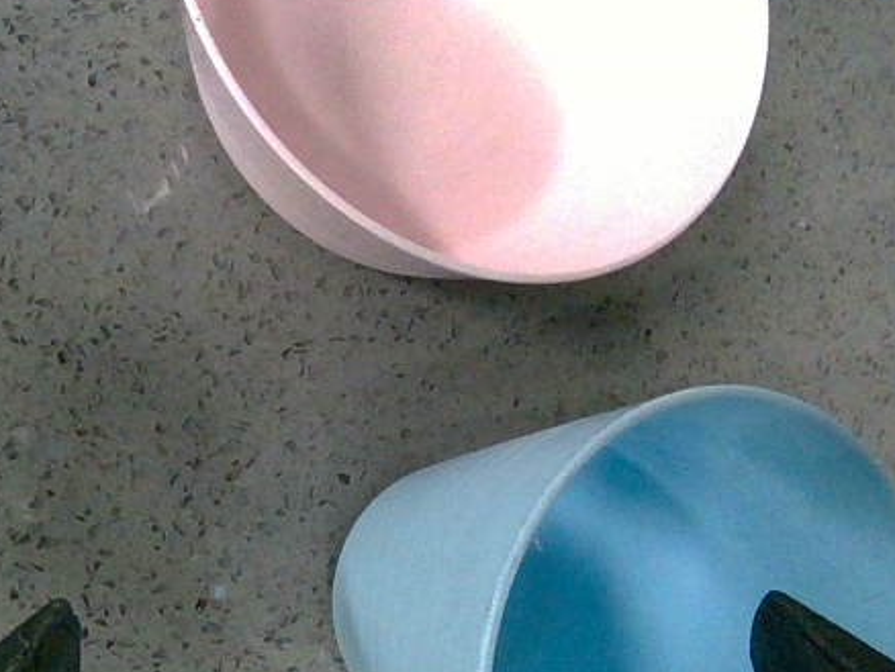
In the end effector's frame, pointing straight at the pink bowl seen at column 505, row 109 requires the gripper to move up.
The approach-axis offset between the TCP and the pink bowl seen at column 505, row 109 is 12.6 centimetres.
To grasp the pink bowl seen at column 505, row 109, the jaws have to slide right.
